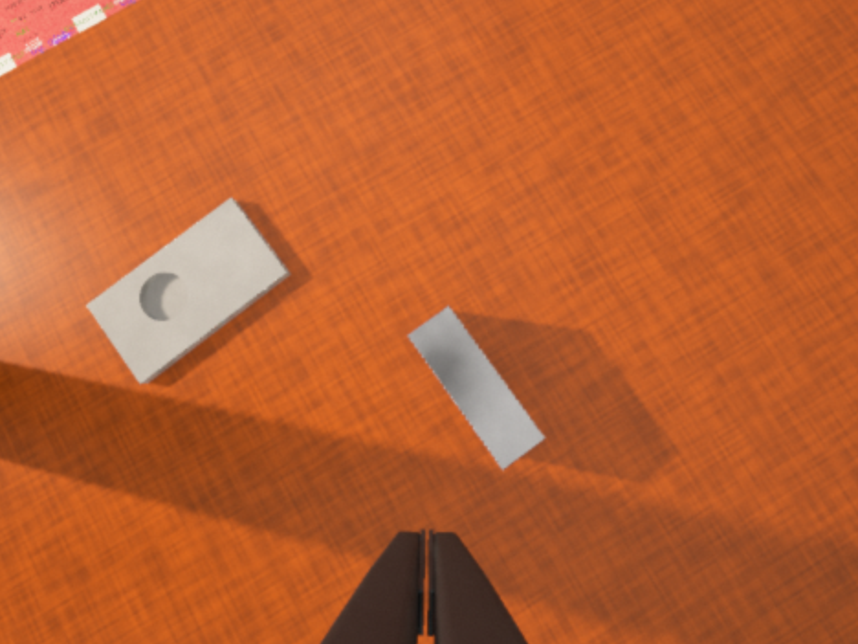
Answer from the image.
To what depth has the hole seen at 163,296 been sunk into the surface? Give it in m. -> ~0.008 meters
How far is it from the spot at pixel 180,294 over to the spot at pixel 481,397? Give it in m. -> ~0.275 meters
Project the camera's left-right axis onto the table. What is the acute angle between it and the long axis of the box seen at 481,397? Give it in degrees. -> ~54°
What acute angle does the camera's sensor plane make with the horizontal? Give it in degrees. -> ~2°
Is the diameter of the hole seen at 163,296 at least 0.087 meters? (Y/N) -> N
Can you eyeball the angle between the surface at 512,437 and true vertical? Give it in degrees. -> ~90°
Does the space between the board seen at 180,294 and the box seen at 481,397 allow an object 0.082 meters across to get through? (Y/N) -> Y
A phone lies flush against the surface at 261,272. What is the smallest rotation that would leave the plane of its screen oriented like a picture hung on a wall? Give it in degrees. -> ~90°
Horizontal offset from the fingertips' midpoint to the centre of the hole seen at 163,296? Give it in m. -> ~0.248 meters
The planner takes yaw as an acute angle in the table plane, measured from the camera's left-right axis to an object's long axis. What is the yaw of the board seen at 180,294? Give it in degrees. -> ~38°
